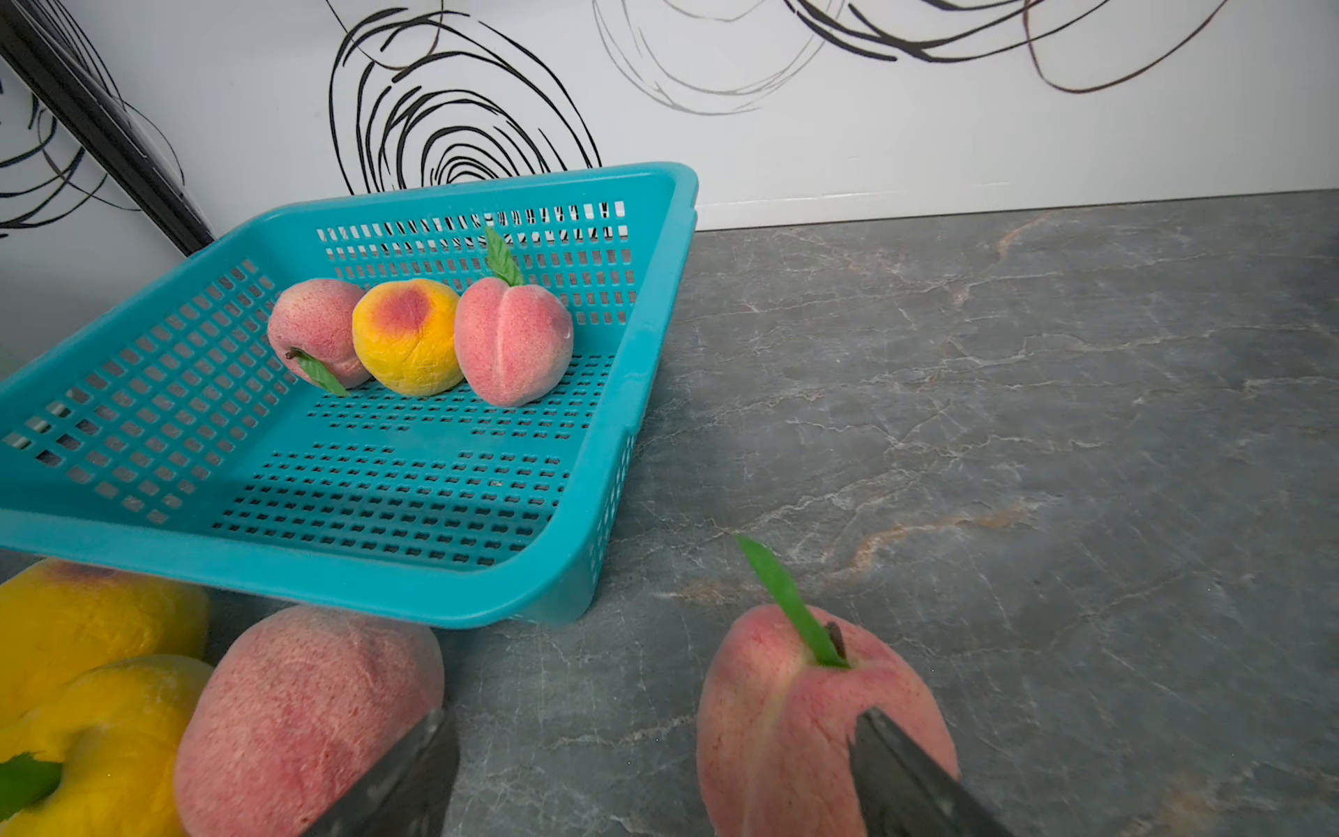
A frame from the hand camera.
The pink peach @ (513,323) — how wide is it in reality? Reply in plain English.
Answer: My estimate is 2.7 in.
